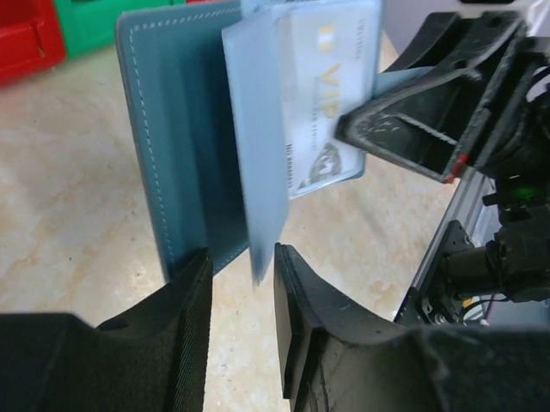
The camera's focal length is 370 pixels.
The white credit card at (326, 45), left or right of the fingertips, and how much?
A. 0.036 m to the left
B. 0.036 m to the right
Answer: B
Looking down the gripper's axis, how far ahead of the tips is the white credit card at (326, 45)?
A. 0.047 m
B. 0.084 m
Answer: B
